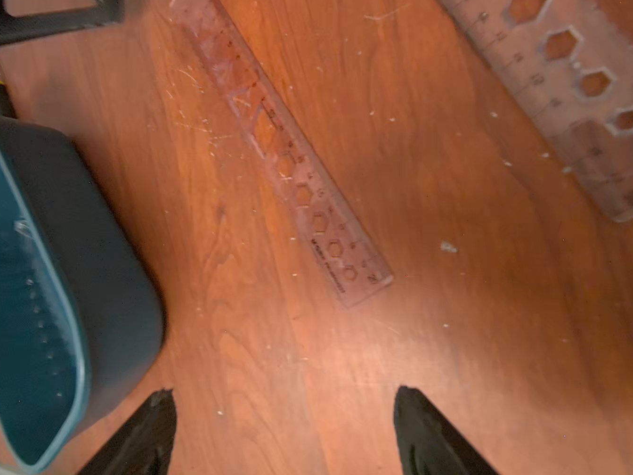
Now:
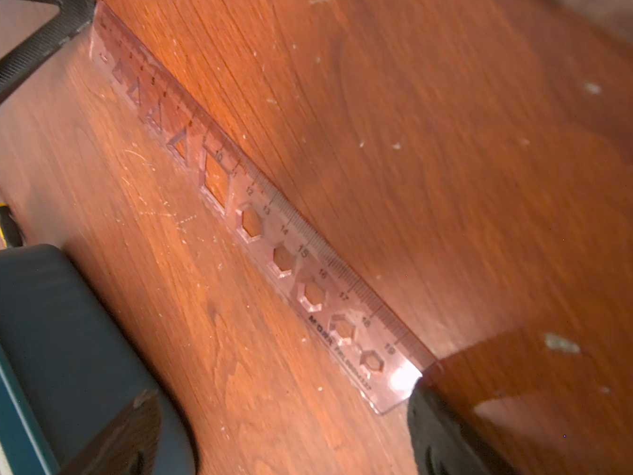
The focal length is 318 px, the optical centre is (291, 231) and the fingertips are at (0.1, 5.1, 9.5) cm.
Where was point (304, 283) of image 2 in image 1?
[314, 215]
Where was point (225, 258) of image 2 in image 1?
[246, 172]
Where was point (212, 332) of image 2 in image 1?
[214, 229]
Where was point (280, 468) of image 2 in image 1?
[242, 337]
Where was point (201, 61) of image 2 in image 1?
[273, 24]
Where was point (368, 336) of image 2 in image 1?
[351, 255]
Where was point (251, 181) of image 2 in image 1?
[293, 137]
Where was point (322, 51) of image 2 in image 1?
[364, 49]
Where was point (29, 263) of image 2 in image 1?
[45, 140]
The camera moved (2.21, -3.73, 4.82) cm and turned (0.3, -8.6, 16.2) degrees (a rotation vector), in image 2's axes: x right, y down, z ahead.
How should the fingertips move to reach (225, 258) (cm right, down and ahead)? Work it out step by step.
In image 1: (246, 172)
Lens distortion: small
Without the rotation = (246, 172) rotated by (-0.3, 8.6, -16.2) degrees = (279, 183)
Parallax in y = 183 - 258 = -75 px
Pixels from centre = 183 - 231 = -48 px
Depth = (focal length * move down - pixels from centre * move ahead) / parallax = (318 * (-3.73) - (-48) * 4.82) / (-75) = (-1186.14 - (-231.36)) / (-75) = -954.78 / (-75) = 12.7 cm
Right of the camera = (x - centre x) * depth / focal length = (225 - 291) * 12.7 / 318 = -2.6 cm
Down from the camera = (y - centre y) * depth / focal length = (258 - 231) * 12.7 / 318 = 1.1 cm
Offset = (right, down, depth) - fingertips = (-2.6, 1.1, 12.7) - (0.1, 5.1, 9.5) = (-2.7, -4.0, 3.2) cm
If I closed now, would that point be between the fingertips? no
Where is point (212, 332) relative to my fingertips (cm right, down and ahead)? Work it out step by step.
In image 1: (214, 229)
Lens distortion: small, but non-square pixels can throw off triangulation
Depth by eye ~ 15.4 cm
Right of the camera ~ -3.9 cm
Down from the camera ~ 4.5 cm
Offset = (right, down, depth) - fingertips = (-3.9, 4.5, 15.4) - (0.1, 5.1, 9.5) = (-4.0, -0.6, 5.9) cm
If I closed now, would that point be between the fingertips? no
